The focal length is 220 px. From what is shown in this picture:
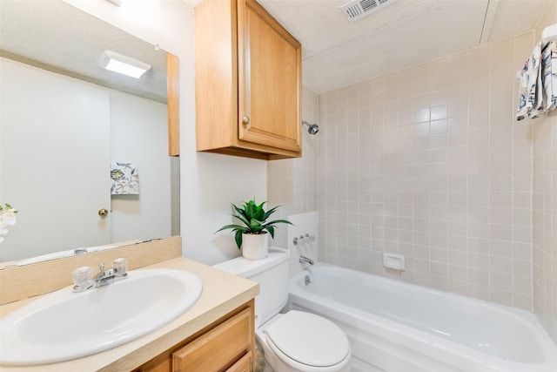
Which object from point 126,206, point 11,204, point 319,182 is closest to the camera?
point 11,204

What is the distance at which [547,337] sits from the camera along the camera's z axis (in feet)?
4.01

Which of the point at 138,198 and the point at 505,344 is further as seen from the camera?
the point at 505,344

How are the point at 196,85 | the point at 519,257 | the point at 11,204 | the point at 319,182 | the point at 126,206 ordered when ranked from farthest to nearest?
1. the point at 319,182
2. the point at 519,257
3. the point at 196,85
4. the point at 126,206
5. the point at 11,204

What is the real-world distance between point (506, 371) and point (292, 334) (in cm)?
95

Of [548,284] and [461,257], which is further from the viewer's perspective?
[461,257]

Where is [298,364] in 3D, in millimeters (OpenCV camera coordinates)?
(89, 809, 1010)

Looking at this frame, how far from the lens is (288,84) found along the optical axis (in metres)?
1.36

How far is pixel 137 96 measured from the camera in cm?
104

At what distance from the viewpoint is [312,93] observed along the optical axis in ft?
7.62

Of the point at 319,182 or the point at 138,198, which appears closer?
the point at 138,198

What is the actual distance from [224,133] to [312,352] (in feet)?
3.71

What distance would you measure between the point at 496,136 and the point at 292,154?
1.43 meters

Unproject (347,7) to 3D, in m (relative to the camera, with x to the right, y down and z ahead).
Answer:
(0.37, -0.95, 1.19)

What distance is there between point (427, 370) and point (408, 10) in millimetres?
1926

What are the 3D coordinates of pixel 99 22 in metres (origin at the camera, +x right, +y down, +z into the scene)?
(-0.73, -0.67, 0.91)

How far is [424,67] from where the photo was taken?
5.93 feet

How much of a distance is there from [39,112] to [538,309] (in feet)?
8.83

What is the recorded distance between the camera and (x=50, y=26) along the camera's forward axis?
817 millimetres

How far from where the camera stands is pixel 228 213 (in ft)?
4.59

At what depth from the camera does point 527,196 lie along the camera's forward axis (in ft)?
4.76

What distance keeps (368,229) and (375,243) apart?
14cm

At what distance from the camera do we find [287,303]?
1.71 meters
